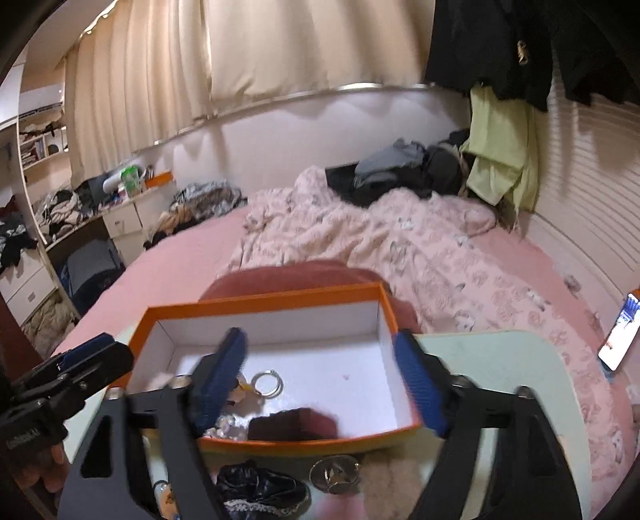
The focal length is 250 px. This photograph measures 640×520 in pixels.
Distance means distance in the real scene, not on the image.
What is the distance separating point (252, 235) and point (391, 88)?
993 millimetres

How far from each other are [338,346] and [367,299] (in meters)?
0.057

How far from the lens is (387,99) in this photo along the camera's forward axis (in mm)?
992

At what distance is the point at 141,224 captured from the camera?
112.4 centimetres

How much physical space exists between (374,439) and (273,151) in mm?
1372

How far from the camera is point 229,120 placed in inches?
45.22

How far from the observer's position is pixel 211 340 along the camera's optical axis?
0.244 metres

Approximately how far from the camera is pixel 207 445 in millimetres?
117

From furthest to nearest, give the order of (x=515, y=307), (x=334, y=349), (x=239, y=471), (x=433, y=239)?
1. (x=433, y=239)
2. (x=515, y=307)
3. (x=334, y=349)
4. (x=239, y=471)

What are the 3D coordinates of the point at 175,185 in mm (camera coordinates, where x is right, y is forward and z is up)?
(-942, 1364, 559)

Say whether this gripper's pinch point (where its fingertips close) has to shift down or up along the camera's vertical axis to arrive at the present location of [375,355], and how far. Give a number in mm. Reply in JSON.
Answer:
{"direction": "down", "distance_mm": 44}

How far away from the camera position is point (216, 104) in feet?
3.564

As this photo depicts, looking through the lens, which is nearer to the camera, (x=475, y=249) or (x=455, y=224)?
(x=475, y=249)

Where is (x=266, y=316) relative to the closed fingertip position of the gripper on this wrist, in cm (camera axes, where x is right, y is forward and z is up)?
(-5.0, 9.5, -0.7)

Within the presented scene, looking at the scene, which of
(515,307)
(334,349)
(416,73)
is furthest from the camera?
(416,73)

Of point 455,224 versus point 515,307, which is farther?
point 455,224

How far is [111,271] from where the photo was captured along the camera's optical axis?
1249mm

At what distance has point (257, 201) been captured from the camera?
43.61 inches

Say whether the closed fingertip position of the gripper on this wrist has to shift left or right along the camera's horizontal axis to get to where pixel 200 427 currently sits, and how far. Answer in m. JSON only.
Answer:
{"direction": "left", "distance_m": 0.038}

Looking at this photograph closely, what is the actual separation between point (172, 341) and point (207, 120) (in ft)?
4.413

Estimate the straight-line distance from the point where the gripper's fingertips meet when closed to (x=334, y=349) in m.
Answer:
0.112

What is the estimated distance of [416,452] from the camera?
0.139 m

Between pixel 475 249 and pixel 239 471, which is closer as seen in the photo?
pixel 239 471

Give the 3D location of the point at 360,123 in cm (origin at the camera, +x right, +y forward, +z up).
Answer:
(21.2, 108.6, 74.7)

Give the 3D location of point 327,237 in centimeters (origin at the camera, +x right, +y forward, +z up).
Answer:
(2.2, 57.1, 7.5)

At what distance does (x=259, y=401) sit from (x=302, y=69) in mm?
1334

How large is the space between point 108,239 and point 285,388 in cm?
183.0
